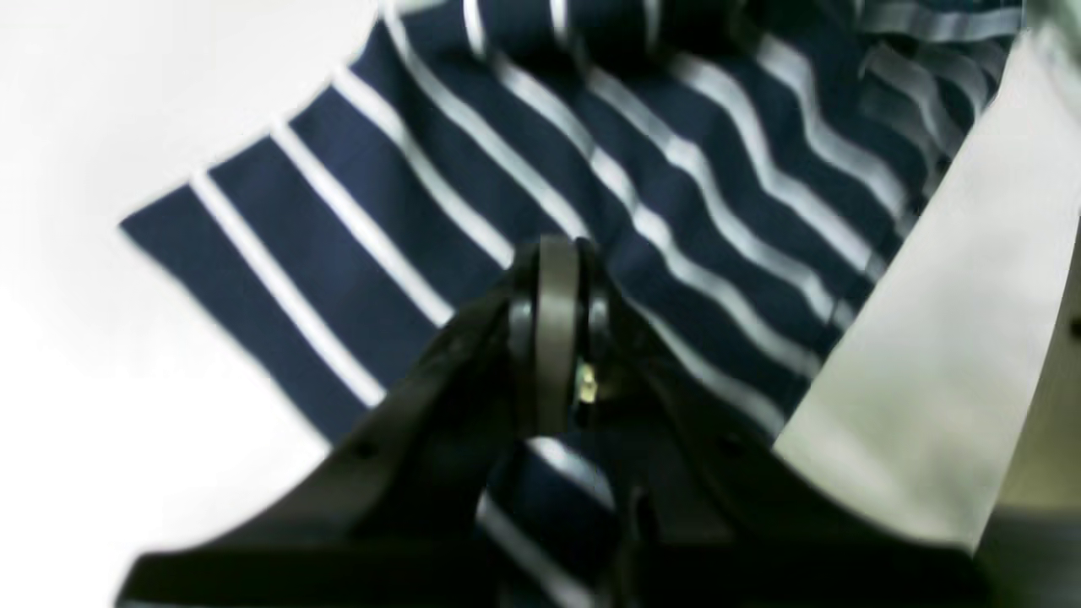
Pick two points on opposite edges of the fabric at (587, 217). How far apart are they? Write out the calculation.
Physical size ~ 29.6 cm
Edge pixels: (123, 222), (918, 215)
Apparent size = sqrt((918 - 123)**2 + (222 - 215)**2) = 795 px
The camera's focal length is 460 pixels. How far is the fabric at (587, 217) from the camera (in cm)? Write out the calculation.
Distance from the camera = focal length * physical size / apparent size = 460 * 29.6 / 795 = 17.1 cm
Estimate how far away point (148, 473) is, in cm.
13.0
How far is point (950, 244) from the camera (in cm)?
19.7
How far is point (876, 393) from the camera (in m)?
0.180
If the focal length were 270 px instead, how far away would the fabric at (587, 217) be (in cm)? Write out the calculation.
Distance from the camera = focal length * physical size / apparent size = 270 * 29.6 / 795 = 10.1 cm
